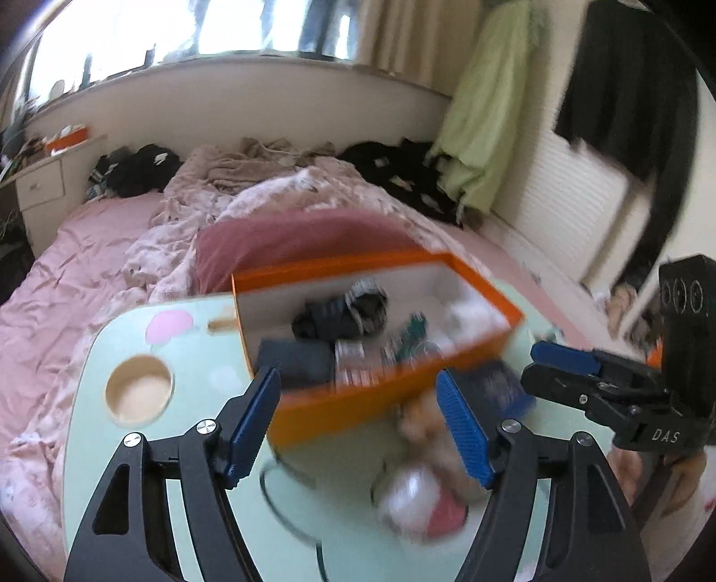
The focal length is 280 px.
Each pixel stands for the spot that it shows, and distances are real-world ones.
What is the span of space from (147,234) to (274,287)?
58.7cm

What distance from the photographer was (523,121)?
0.804m

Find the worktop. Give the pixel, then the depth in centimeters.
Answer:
(186, 395), 18.7 centimeters

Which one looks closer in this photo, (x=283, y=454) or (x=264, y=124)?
(x=283, y=454)

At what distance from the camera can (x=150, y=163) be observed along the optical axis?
2.719 feet

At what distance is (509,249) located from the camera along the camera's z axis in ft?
3.334

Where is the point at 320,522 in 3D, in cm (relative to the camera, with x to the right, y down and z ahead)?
(-2.3, 14.2, 13.3)

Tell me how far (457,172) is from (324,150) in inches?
24.30

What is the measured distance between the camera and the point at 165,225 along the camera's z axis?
1.902 feet

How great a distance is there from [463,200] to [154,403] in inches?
43.76

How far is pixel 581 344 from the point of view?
0.640 metres

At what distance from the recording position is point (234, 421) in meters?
0.075

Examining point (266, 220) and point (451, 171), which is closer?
point (266, 220)

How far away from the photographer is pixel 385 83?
1.054 meters

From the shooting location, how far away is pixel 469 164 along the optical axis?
3.074ft

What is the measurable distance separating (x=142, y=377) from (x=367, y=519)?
230mm

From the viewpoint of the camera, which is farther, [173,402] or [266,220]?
[266,220]

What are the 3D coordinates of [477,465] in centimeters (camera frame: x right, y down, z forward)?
(3.6, 4.9, 6.6)
